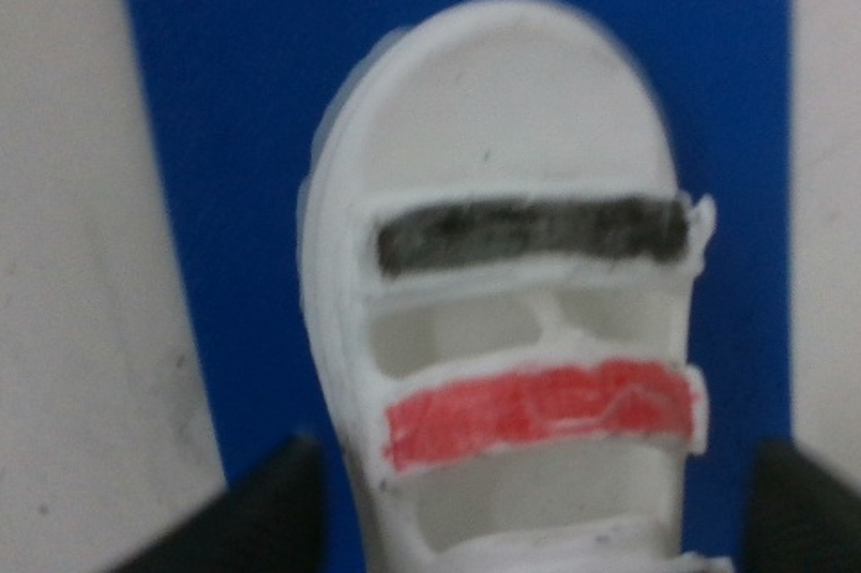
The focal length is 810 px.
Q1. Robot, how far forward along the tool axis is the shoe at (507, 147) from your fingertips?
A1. 1.7 centimetres in the pointing direction.

